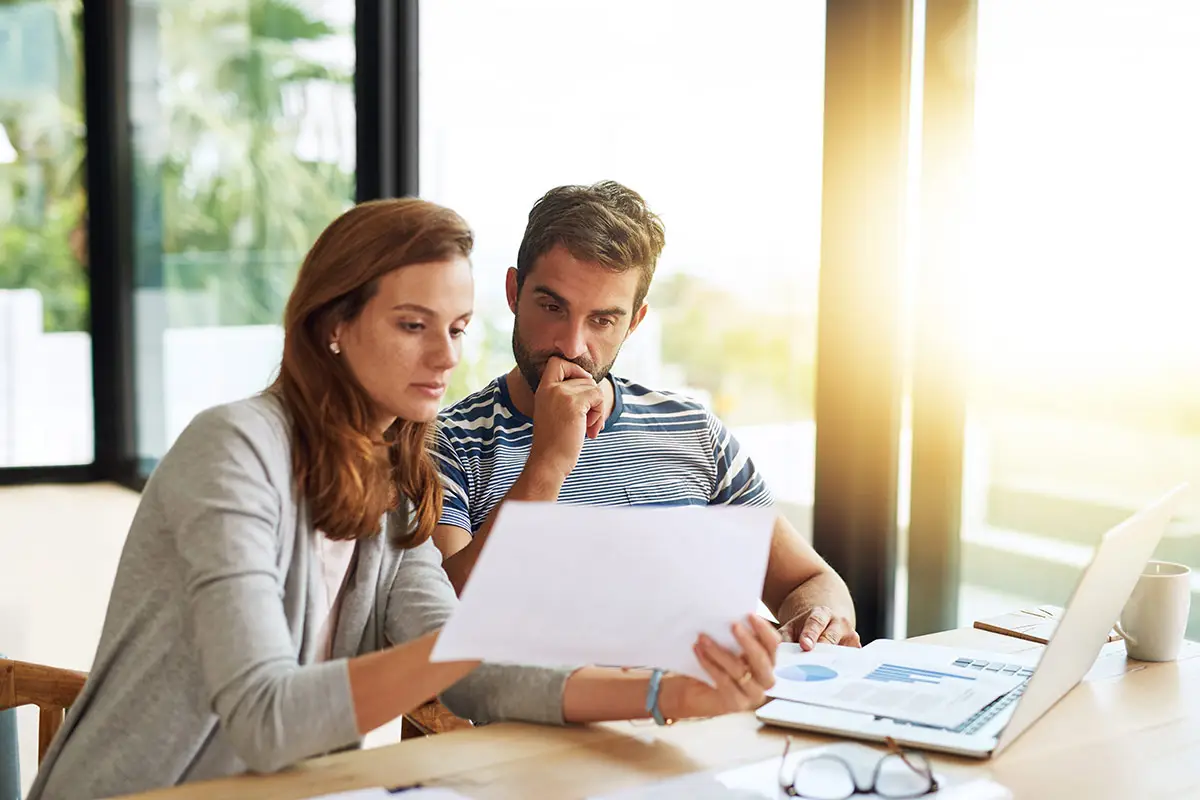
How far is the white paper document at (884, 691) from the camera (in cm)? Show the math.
Edges: (779, 645), (1020, 688)
Real size: about 27.6 cm
Apparent size = sqrt((1020 - 779)^2 + (688 - 645)^2) = 245 px
Focal length: about 1230 px
Depth = focal length * real size / apparent size = 1230 * 27.6 / 245 = 138.6 cm
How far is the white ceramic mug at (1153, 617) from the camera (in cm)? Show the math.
Edges: (1153, 560), (1153, 662)
Real size: about 12.8 cm
Apparent size = 662 - 560 = 102 px
Depth = focal length * real size / apparent size = 1230 * 12.8 / 102 = 154.4 cm
